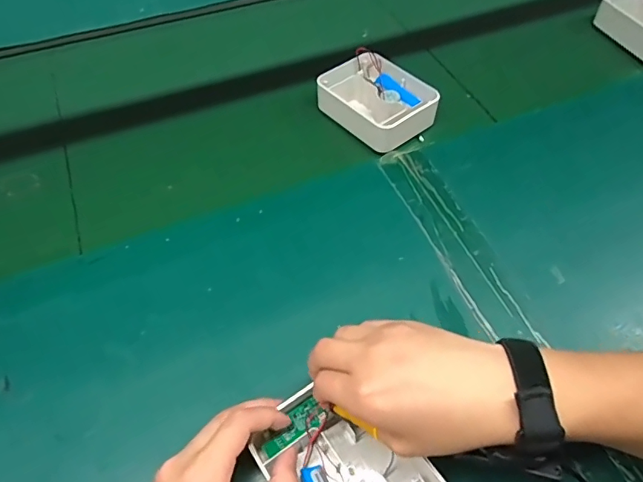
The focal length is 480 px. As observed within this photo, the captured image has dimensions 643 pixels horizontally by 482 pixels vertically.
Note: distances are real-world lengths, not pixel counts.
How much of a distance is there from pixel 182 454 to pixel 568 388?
0.242m

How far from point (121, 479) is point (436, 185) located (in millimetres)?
398

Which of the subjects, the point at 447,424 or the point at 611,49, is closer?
the point at 447,424

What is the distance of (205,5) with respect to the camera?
2.417ft

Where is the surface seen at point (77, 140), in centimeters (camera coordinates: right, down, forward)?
(-29.5, -12.2, 57.7)

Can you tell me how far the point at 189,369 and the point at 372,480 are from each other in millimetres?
176

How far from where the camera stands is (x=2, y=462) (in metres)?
0.375

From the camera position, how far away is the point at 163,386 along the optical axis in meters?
0.404

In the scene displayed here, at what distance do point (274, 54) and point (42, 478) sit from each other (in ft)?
1.799

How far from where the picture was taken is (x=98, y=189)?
20.85 inches

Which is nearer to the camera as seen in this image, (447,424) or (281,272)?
(447,424)

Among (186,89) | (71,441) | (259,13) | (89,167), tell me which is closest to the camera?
(71,441)

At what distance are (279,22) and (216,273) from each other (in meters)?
0.439

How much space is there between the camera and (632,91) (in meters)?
0.622

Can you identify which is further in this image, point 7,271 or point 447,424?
point 7,271

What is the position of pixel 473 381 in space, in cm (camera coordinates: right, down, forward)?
(9.0, 8.3, 28.5)

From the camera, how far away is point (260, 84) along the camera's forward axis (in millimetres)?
615

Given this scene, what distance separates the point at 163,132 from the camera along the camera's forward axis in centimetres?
57.7

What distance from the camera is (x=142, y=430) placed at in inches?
15.12

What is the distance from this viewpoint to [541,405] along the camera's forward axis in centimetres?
27.0

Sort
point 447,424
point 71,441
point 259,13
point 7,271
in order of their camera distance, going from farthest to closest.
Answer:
point 259,13 > point 7,271 > point 71,441 > point 447,424

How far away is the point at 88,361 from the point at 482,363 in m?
0.326

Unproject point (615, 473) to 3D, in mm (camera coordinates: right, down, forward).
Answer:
(226, 178, 370)
